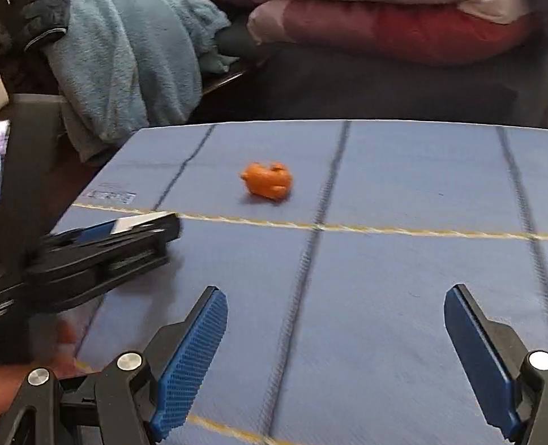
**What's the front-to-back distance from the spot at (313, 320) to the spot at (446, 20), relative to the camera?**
12.8 cm farther.

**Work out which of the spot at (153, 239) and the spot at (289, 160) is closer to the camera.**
It's the spot at (153, 239).

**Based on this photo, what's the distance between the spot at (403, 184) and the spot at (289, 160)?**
They're about 11.3 cm apart.

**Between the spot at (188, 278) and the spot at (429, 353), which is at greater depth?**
The spot at (188, 278), by depth.

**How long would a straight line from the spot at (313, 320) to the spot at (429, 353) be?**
Straight line: 7.3 cm.

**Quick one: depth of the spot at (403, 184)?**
Maybe 27.2 cm.

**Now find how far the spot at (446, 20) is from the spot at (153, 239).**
40.7 cm

